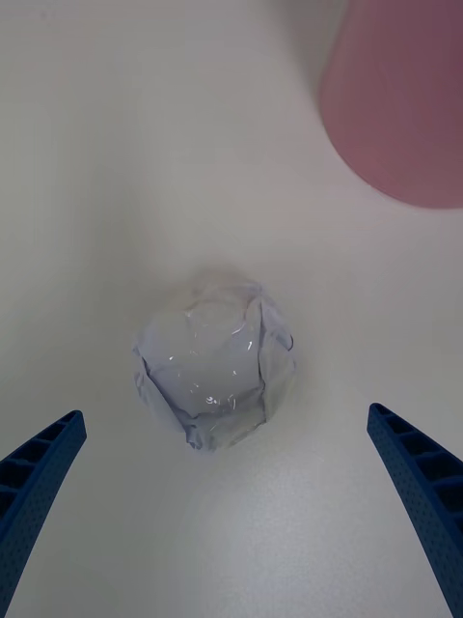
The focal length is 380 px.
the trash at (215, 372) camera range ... 15cm.
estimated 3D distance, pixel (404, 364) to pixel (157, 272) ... 15cm.
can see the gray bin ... No.
